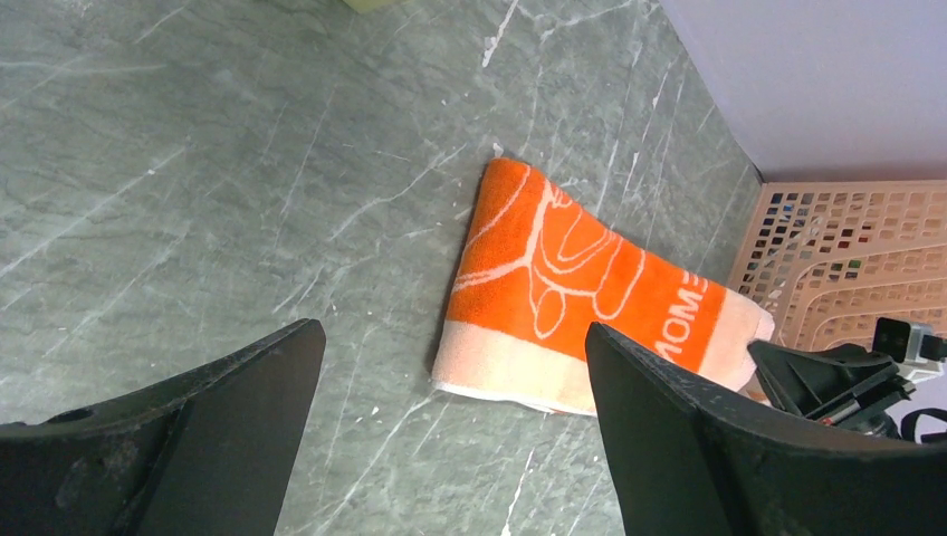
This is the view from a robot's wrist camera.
### Relative to the gripper, how far over to the left or right is the towel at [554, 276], in mm? Just the number. Positive means right.
73

### Report the distance the towel lies ahead of the fingertips along the gripper's heading. Report lengths in mm. Just the number.
173

